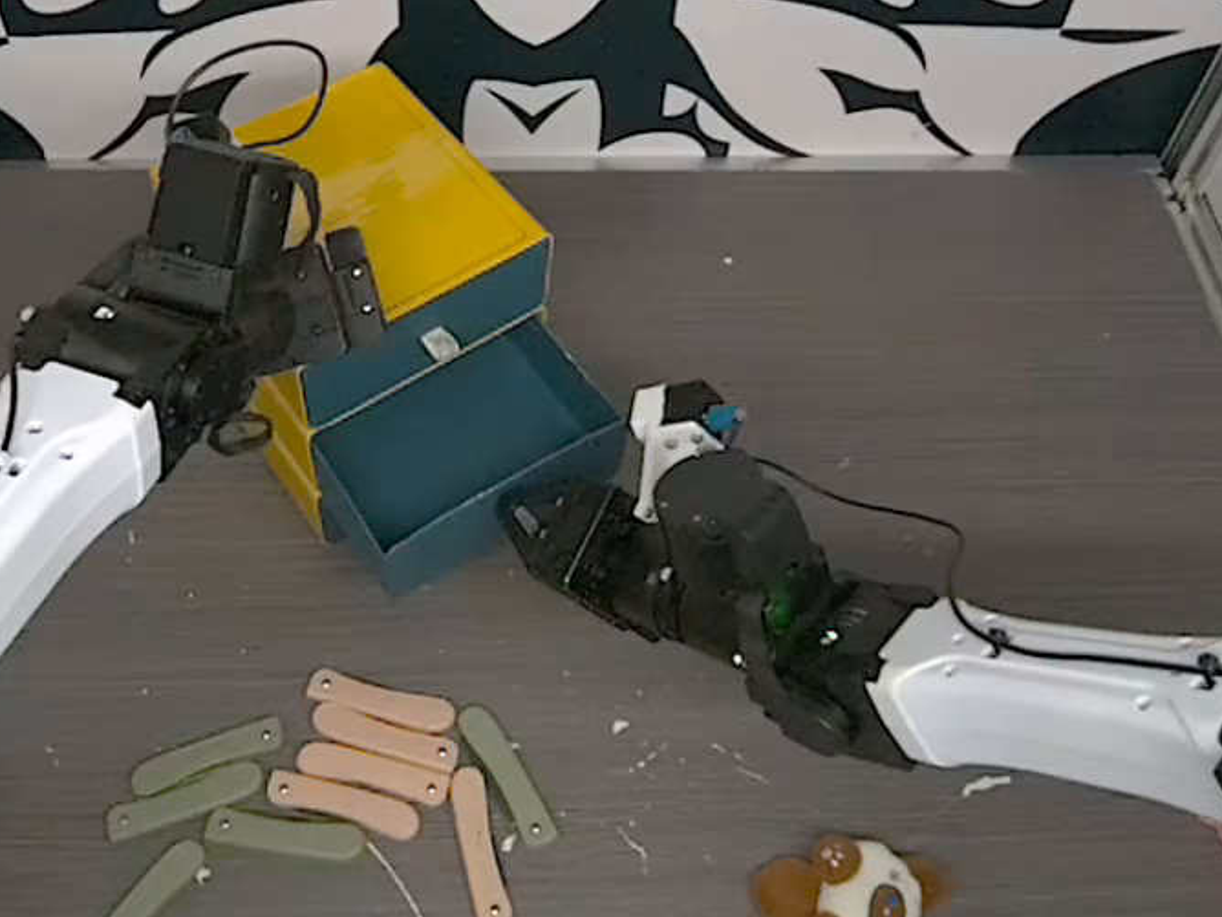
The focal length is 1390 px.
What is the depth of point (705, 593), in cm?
69.7
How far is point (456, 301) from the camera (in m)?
0.85
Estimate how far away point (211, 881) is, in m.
0.85
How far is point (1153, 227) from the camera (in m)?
1.23
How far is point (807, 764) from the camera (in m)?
0.90
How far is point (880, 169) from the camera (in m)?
1.25
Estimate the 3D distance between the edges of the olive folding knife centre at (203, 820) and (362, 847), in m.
0.10
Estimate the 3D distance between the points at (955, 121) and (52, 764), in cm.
91.5
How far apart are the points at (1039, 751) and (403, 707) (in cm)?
44.0
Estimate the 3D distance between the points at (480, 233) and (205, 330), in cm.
32.5
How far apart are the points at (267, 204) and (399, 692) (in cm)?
39.8
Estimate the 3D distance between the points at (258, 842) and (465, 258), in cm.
38.5
